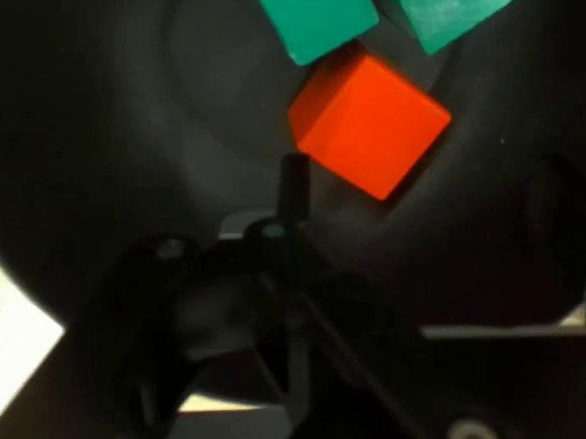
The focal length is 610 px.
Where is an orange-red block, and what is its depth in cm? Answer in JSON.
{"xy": [370, 121], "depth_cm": 16.7}
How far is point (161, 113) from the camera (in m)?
0.183
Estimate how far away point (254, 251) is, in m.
0.115
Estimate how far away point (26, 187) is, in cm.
14.9
